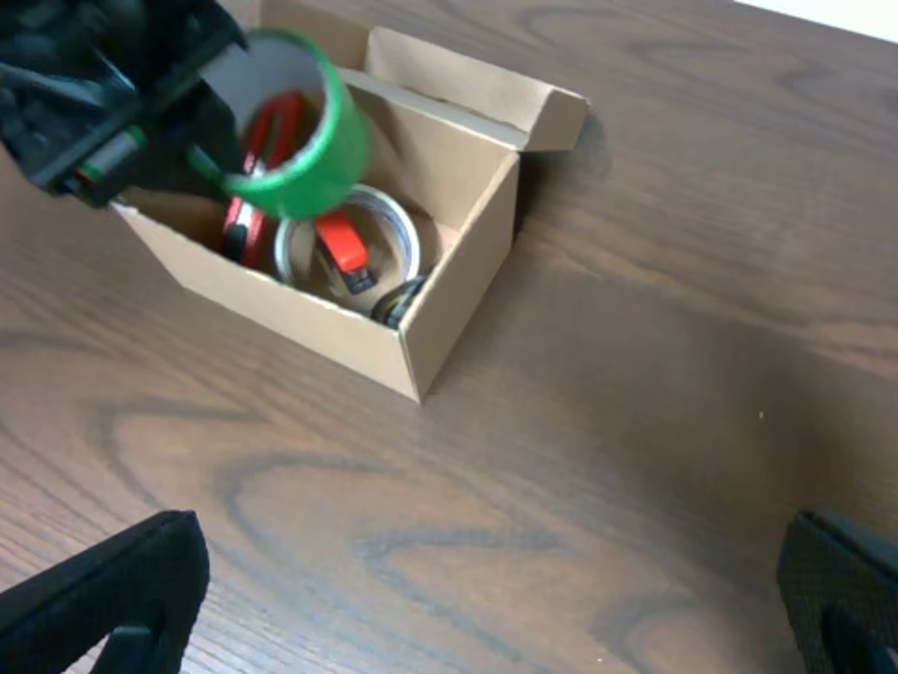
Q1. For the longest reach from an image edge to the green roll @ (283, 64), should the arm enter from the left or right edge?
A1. Right

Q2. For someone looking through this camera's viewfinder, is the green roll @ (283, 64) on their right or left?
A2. Left

